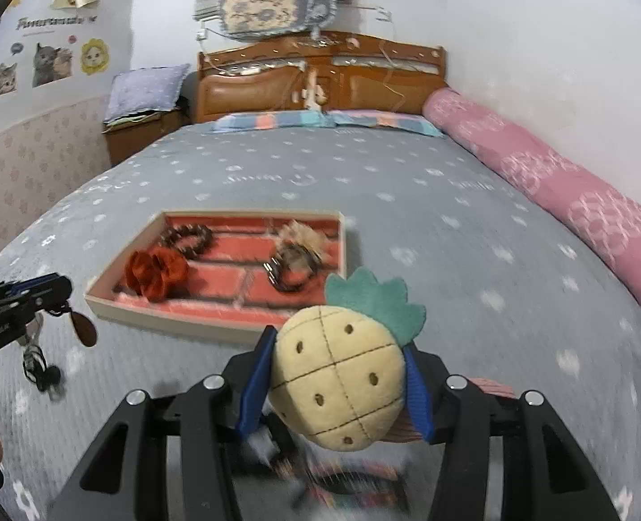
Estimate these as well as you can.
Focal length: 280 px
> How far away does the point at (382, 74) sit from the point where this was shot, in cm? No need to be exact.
151 centimeters.
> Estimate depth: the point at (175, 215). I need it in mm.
Close to 447 millimeters.
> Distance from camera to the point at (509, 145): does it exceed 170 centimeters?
No.
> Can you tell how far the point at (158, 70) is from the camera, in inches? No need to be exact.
55 inches or so.
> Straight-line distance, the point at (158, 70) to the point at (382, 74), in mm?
About 1609 millimeters, straight-line.
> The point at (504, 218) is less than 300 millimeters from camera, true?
No.
